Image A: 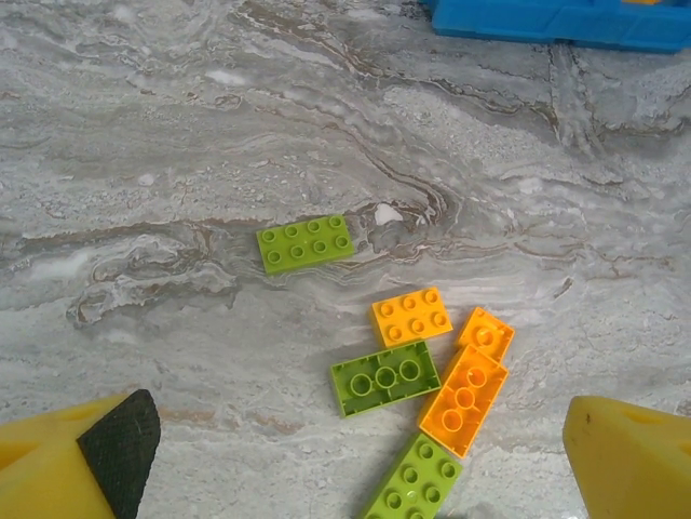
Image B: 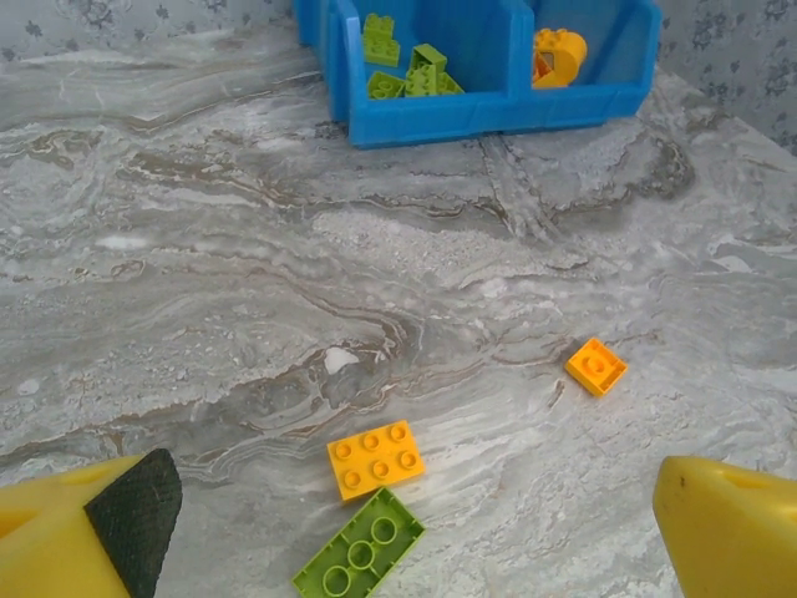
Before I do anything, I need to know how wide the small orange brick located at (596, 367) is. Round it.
0.03 m
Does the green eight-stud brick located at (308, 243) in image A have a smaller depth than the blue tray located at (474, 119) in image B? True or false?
true
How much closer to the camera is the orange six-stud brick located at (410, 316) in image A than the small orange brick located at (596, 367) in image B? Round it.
0.06 m
